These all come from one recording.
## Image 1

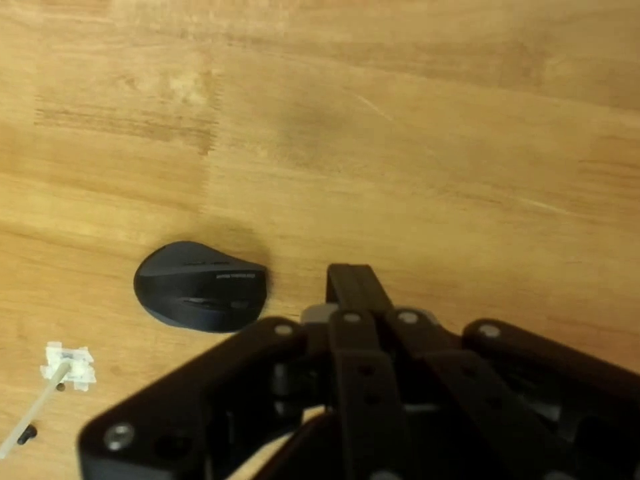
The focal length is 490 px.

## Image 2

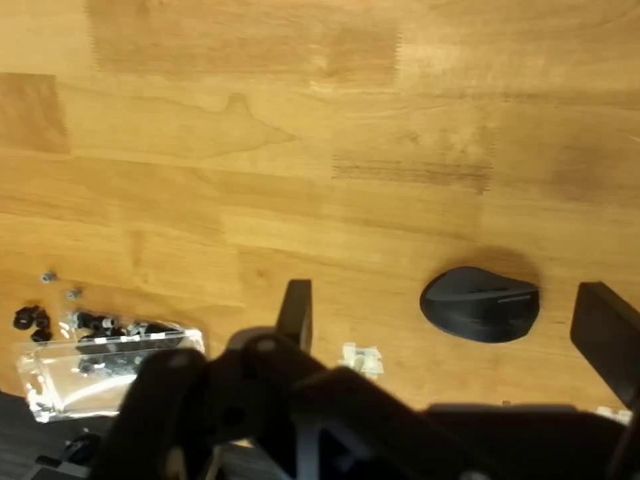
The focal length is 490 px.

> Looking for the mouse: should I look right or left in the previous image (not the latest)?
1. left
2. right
1. left
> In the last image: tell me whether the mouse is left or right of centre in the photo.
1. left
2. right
2. right
